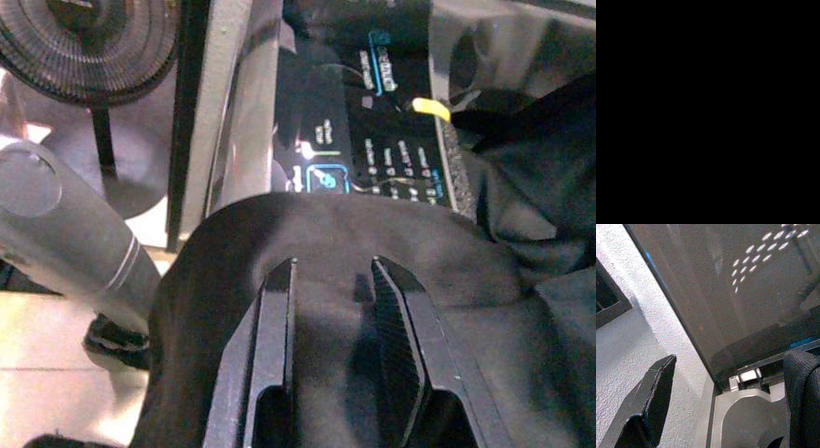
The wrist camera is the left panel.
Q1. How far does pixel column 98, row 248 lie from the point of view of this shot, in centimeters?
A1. 35.8 centimeters.

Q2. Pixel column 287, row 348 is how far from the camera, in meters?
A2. 0.075 meters.

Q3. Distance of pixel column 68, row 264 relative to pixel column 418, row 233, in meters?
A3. 0.323 meters.

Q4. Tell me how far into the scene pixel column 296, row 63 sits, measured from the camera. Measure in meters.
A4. 0.212 meters.

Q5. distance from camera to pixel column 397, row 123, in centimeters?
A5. 20.7 centimeters.

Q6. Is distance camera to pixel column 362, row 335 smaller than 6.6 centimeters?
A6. No.

